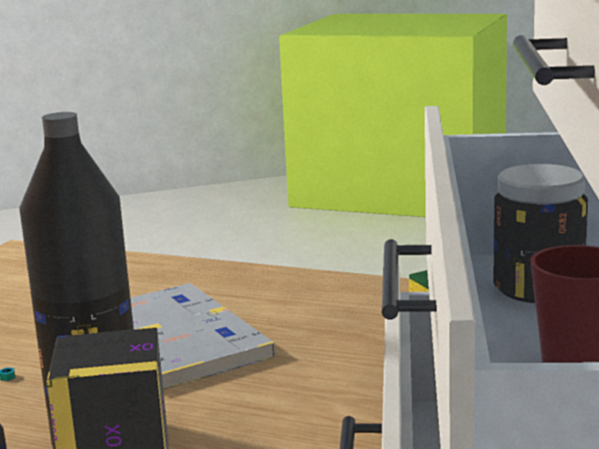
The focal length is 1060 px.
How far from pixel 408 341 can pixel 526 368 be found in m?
0.387

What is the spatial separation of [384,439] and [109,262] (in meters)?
0.339

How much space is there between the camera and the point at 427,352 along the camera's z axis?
100.4 cm

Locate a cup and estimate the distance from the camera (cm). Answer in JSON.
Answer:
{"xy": [579, 303], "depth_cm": 69.6}

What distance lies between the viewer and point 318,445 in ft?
3.191

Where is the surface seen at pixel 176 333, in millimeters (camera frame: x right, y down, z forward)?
(-137, 122, 1183)

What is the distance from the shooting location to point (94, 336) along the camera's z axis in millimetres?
753

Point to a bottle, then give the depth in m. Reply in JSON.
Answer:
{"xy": [72, 244], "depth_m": 0.902}

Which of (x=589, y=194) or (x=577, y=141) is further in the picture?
(x=589, y=194)

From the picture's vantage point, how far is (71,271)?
909mm

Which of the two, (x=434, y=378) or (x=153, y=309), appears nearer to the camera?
(x=434, y=378)

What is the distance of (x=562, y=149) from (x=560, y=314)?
0.264 meters

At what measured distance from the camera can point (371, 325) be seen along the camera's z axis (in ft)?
4.008

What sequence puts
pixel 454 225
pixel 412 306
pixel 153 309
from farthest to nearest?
1. pixel 153 309
2. pixel 412 306
3. pixel 454 225

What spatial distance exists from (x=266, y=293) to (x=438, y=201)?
67.9 cm

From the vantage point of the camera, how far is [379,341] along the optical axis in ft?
3.870

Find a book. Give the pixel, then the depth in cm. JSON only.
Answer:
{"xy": [197, 335], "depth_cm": 117.5}

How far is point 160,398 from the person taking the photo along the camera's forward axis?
71.5 centimetres

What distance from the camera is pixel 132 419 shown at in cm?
70.6

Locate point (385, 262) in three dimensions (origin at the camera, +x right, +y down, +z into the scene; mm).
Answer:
(61, 27, 759)
